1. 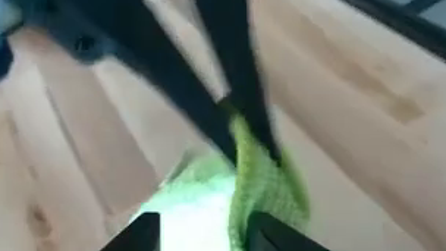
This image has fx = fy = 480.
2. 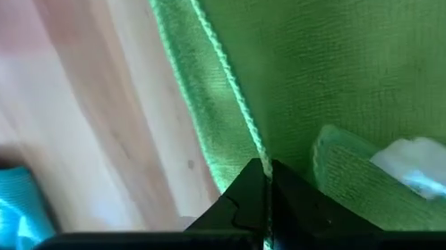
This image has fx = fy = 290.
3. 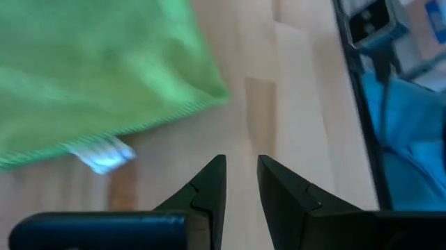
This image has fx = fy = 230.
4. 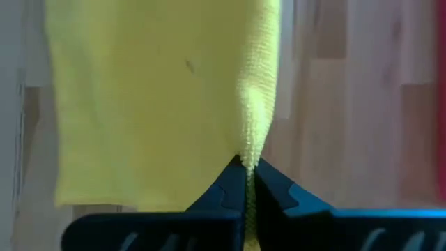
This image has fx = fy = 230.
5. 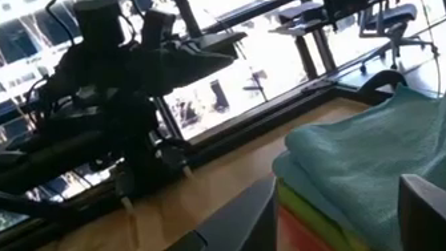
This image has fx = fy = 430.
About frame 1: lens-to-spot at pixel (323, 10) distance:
0.365m
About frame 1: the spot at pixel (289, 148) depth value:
0.284m
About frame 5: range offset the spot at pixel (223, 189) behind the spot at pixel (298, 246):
0.230m
